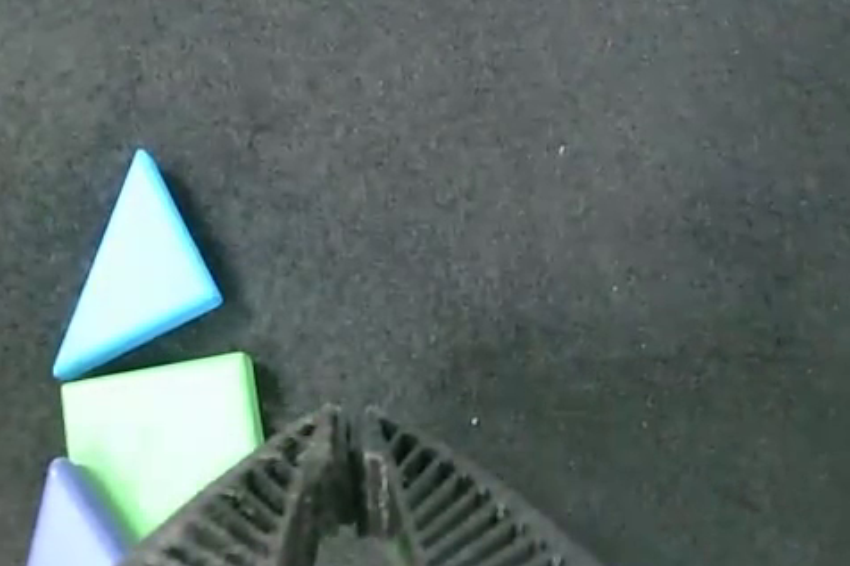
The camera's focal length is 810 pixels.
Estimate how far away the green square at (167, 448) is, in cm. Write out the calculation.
True size ≈ 3.5 cm
Opposite edges: (79, 465), (262, 431)
Apparent size = √((262 − 79)² + (465 − 431)²) = 186 px
Depth = focal length × true size / apparent size = 810 × 3.5 / 186 = 15.2 cm
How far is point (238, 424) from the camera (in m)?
0.156
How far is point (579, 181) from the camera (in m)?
0.171
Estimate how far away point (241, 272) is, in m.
0.169
